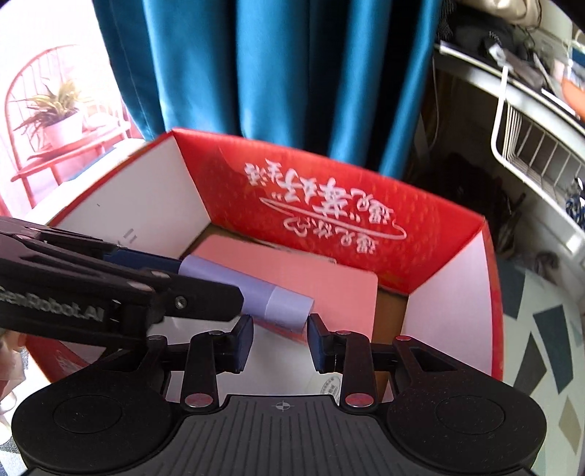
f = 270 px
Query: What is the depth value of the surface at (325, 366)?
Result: 3.7 in
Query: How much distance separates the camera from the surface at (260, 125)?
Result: 14.7 in
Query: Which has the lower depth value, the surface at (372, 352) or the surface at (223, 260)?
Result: The surface at (372, 352)
